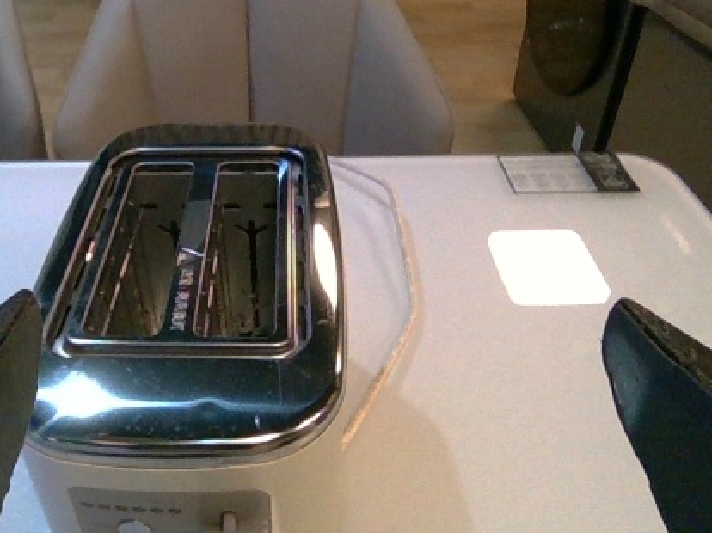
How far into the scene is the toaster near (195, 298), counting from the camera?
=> roughly 33.5 centimetres
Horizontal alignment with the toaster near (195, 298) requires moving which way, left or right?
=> left
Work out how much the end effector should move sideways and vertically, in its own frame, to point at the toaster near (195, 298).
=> left by 4.3 centimetres, down by 15.4 centimetres
